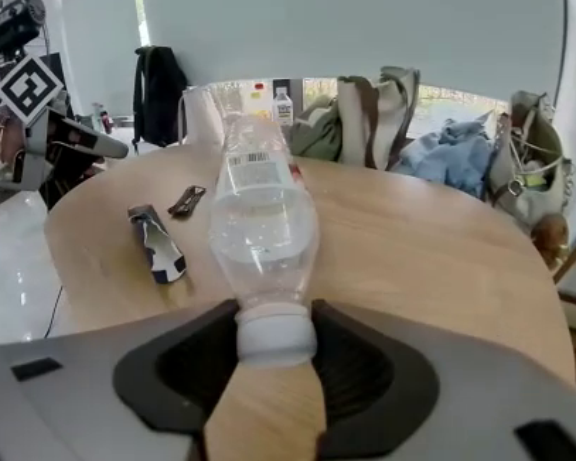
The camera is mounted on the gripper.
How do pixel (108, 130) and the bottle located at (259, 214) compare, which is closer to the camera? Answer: The bottle located at (259, 214).
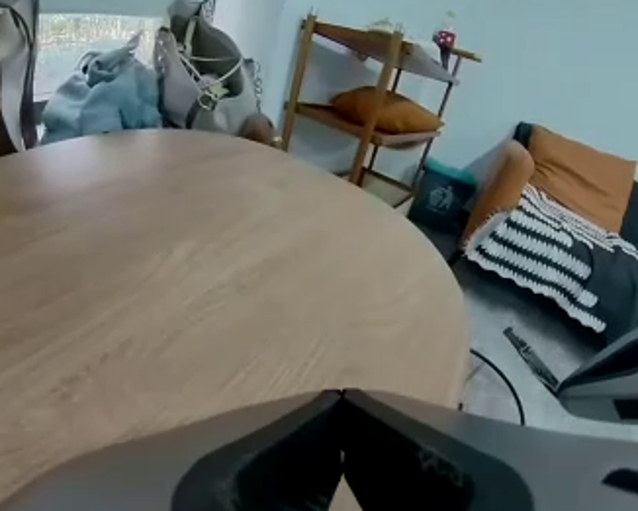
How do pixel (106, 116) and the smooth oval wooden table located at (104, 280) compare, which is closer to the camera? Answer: The smooth oval wooden table located at (104, 280).
